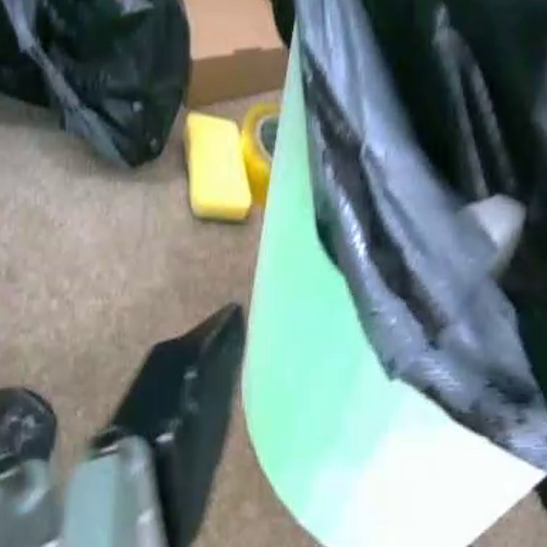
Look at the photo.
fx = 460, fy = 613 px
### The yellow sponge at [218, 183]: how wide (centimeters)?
6.7 centimeters.

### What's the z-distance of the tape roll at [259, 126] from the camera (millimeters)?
605 millimeters.

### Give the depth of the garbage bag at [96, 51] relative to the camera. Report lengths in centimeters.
46.0 centimeters.

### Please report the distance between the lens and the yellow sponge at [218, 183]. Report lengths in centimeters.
55.3 centimeters.

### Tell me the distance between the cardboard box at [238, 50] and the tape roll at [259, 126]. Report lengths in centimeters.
9.4 centimeters.

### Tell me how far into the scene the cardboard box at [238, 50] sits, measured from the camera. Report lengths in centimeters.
62.9 centimeters.

